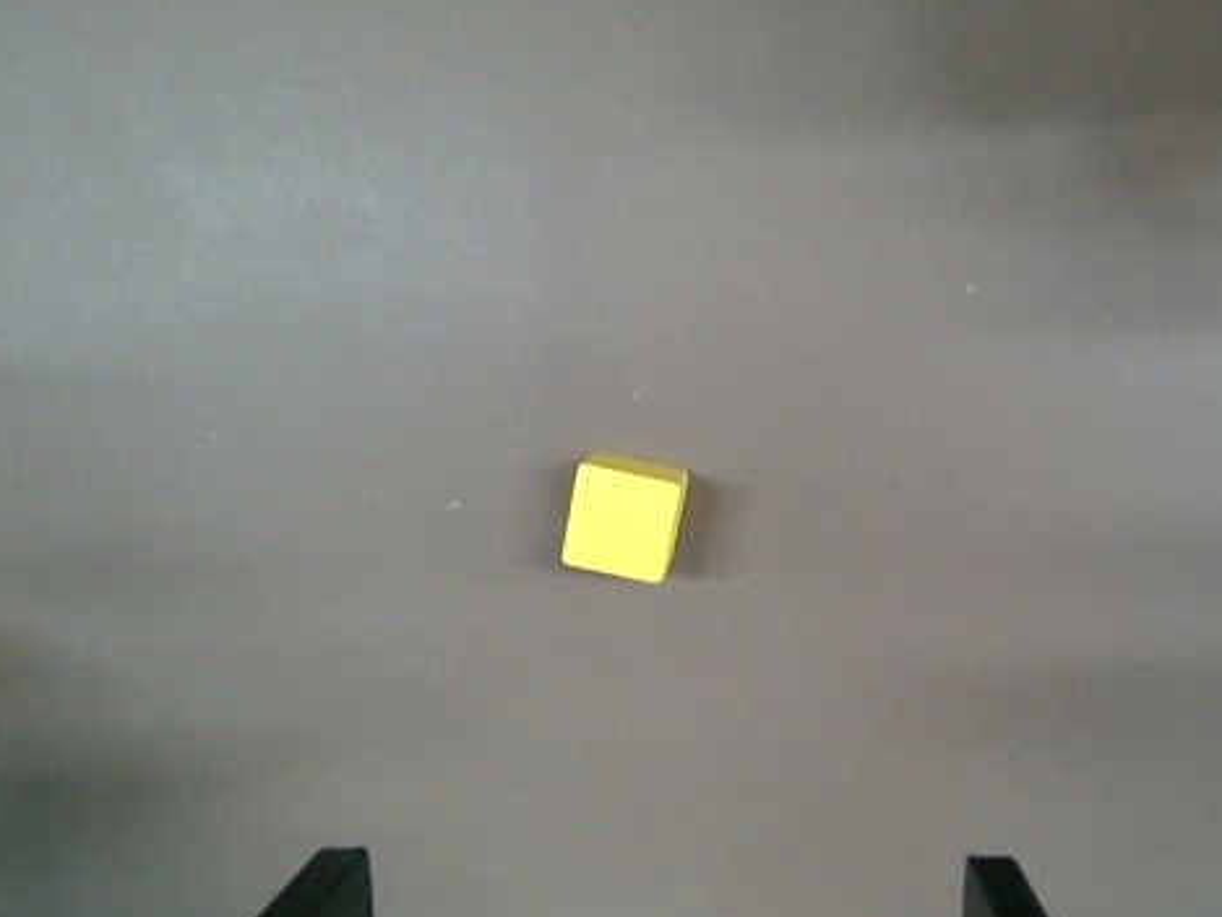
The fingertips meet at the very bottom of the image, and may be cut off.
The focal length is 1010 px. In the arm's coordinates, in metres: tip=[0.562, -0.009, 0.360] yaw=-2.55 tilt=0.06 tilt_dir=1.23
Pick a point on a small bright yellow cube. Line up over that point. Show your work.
Small bright yellow cube: pixel (629, 498)
Spot straight below the gripper: (750, 524)
Gap right in the image ≈ -0.055 m
Gap up in the image ≈ 0.020 m
Image right, in the arm's axes = (cos(yaw), sin(yaw)) = (cos(-2.55), sin(-2.55)) = (-0.830, -0.558)
Image up, in the arm's axes = (-sin(yaw), cos(yaw)) = (0.558, -0.830)
Move = gap right · image right + gap up · image up = -0.055 · (-0.830, -0.558) + 0.020 · (0.558, -0.830) = (0.057, 0.014) m
Target = tip + move = (0.562, -0.009) + (0.057, 0.014) = (0.619, 0.005) m
Length of the move = √(0.057² + 0.014²) = 0.059 m
Already lined up (within 0.02 m)? 0.059 ≥ 0.02, so no
